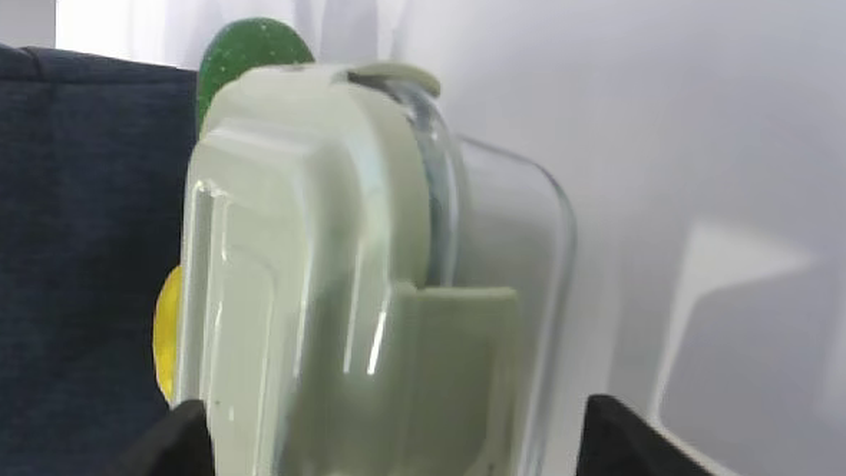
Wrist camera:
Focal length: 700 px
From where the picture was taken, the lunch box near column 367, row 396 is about 11.0 cm away.
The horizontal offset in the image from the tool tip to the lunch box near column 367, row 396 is 0.4 cm to the left.
